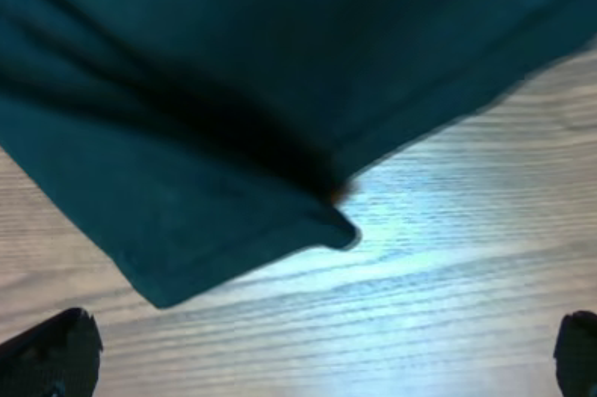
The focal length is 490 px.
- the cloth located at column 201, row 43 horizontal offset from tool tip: left 2in
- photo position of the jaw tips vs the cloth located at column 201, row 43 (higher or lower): lower
